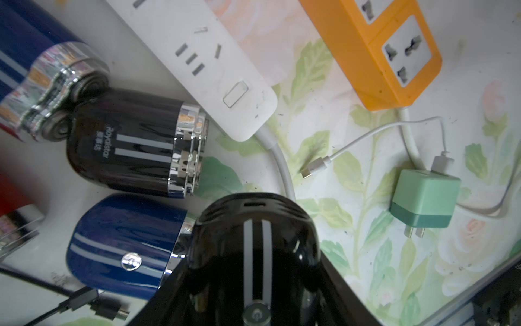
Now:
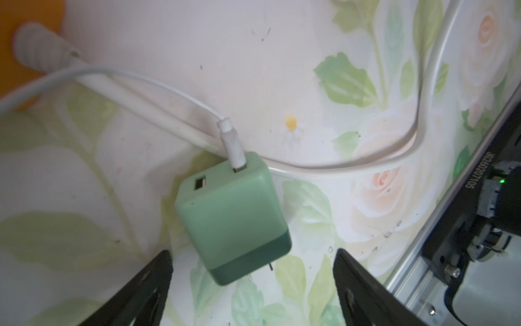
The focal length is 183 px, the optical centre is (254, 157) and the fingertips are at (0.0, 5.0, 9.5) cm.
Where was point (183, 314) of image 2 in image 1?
[360, 239]
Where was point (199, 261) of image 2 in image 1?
[380, 215]
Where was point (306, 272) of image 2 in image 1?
[414, 260]
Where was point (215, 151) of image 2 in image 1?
[416, 163]
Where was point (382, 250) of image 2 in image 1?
[454, 277]
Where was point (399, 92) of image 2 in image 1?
[498, 179]
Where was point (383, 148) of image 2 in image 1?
[478, 208]
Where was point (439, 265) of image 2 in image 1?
[485, 314]
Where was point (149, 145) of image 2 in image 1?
[393, 146]
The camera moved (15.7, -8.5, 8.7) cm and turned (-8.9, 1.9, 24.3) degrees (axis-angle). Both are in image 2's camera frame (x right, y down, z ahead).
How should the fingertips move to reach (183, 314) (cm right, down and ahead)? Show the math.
Same point in image 1: (360, 239)
Lens distortion: small
Corrected for the turn = (360, 239) rotated by (8.9, -1.9, -24.3) degrees = (366, 161)
Disparity in x = 366 - 183 = 183 px
Pixels from centre = 366 - 254 = 112 px
Depth = (focal length * move right - pixels from centre * move ahead) / disparity = (183 * 15.7 - 112 * 8.7) / 183 = (2873.1 - 974.4) / 183 = 1898.7 / 183 = 10.4 cm
Right of the camera: about -4.1 cm
Down from the camera: about 8.4 cm
Offset = (right, down, depth) - fingertips = (-4.1, 8.4, 10.4) - (0.0, 5.0, 9.5) = (-4.1, 3.4, 0.9) cm
If I closed now, would that point be between the fingertips? no
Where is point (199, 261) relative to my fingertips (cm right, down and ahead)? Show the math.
Same point in image 1: (380, 215)
Lens distortion: small
Corrected for the turn = (380, 215) rotated by (8.9, -1.9, -24.3) degrees = (376, 132)
Disparity in x = 376 - 199 = 177 px
Pixels from centre = 376 - 254 = 122 px
Depth = (focal length * move right - pixels from centre * move ahead) / disparity = (183 * 15.7 - 122 * 8.7) / 177 = (2873.1 - 1061.4) / 177 = 1811.7 / 177 = 10.2 cm
Right of the camera: about -3.1 cm
Down from the camera: about 5.4 cm
Offset = (right, down, depth) - fingertips = (-3.1, 5.4, 10.2) - (0.0, 5.0, 9.5) = (-3.1, 0.4, 0.7) cm
If I closed now, would that point be between the fingertips? maybe
